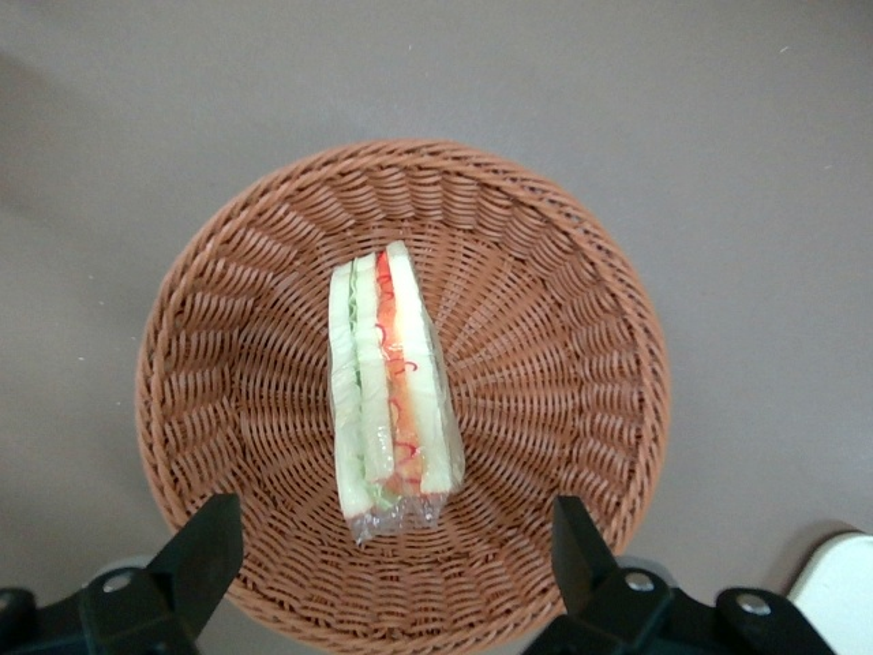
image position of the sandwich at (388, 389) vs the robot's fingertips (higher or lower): higher
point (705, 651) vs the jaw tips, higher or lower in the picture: lower
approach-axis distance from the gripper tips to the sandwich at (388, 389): 0.075 m
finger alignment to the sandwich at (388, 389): 0.011 m to the left; 0.016 m up
